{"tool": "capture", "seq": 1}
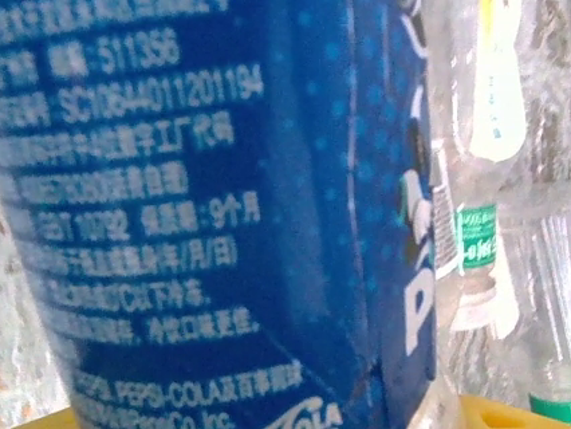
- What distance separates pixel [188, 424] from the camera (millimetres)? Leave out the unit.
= 54
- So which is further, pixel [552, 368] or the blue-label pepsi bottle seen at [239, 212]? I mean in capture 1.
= pixel [552, 368]
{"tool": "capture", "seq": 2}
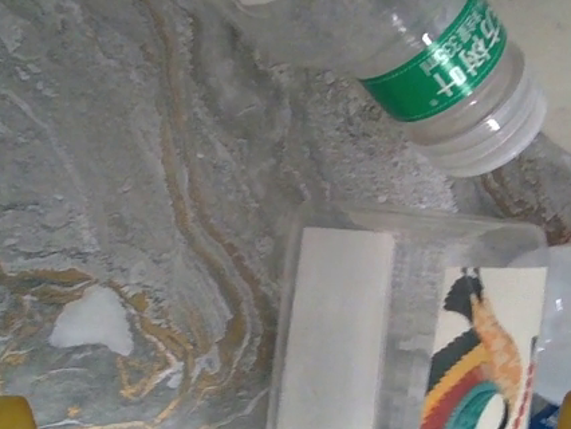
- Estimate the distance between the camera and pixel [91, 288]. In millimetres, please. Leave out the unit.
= 137
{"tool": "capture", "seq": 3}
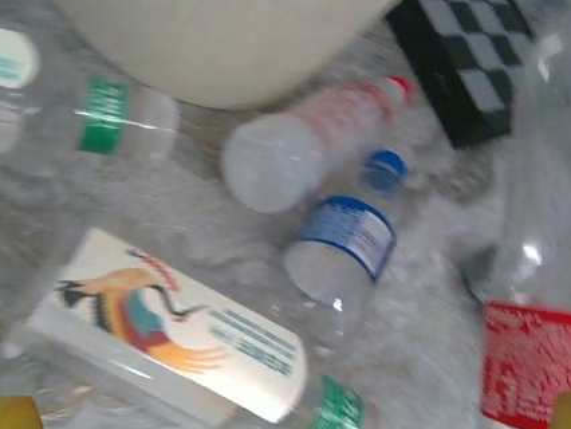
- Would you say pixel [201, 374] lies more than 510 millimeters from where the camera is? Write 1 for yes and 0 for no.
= 0
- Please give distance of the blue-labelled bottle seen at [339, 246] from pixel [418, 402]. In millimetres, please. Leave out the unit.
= 130
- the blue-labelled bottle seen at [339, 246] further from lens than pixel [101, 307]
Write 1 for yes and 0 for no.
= 1
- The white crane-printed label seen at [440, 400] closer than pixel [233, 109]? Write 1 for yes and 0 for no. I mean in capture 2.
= 1
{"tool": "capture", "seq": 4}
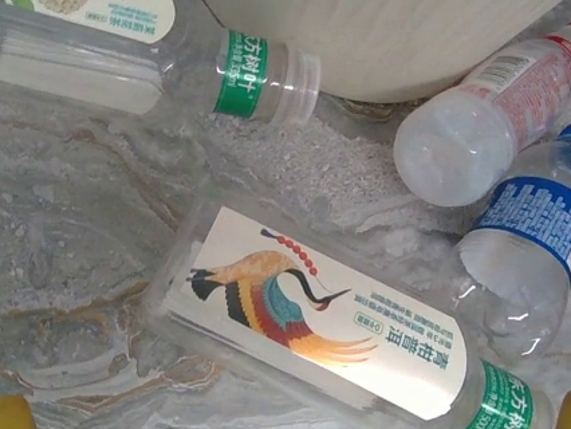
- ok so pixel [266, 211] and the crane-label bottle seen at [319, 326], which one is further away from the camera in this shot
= pixel [266, 211]
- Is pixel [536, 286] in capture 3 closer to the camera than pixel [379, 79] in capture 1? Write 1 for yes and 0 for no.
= 0
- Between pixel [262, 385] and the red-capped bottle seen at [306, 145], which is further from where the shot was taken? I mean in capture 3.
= red-capped bottle seen at [306, 145]
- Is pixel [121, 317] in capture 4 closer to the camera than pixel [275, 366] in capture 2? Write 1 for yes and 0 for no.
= 0
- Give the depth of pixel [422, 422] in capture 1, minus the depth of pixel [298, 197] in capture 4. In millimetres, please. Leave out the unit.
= -214
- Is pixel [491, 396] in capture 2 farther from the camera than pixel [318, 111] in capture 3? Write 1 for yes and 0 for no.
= 0
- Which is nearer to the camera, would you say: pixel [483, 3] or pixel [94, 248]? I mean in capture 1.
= pixel [94, 248]
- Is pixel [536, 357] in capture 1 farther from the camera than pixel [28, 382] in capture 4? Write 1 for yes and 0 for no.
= 1
